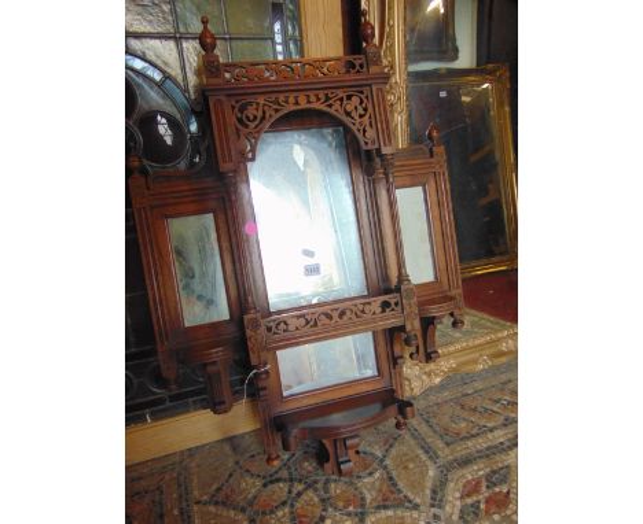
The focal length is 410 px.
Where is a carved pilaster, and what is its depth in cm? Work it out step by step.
Pixel: (241, 243)
Edges: (230, 173), (250, 310)
Apparent size = √((250 − 230)² + (310 − 173)²) = 138 px
Physical size ≈ 29.5 cm
Distance from the camera = focal length × physical size ÷ apparent size = 410 × 29.5 ÷ 138 = 87.6 cm
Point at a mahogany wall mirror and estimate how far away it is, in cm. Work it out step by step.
Pixel: (302, 247)
Edges: (282, 62), (327, 469)
Apparent size = √((327 − 282)² + (469 − 62)²) = 409 px
Physical size ≈ 94.4 cm
Distance from the camera = focal length × physical size ÷ apparent size = 410 × 94.4 ÷ 409 = 94.6 cm
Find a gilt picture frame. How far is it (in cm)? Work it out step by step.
Pixel: (473, 158)
Edges: (454, 70), (498, 268)
Apparent size = √((498 − 454)² + (268 − 70)²) = 203 px
Physical size ≈ 64.1 cm
Distance from the camera = focal length × physical size ÷ apparent size = 410 × 64.1 ÷ 203 = 129.5 cm
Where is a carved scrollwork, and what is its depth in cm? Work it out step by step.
Pixel: (313, 99)
Edges: (234, 118), (370, 109)
Apparent size = √((370 − 234)² + (118 − 109)²) = 136 px
Physical size ≈ 29.0 cm
Distance from the camera = focal length × physical size ÷ apparent size = 410 × 29.0 ÷ 136 = 87.4 cm
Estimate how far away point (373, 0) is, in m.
1.02
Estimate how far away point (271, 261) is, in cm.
94.5
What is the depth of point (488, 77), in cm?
126.8
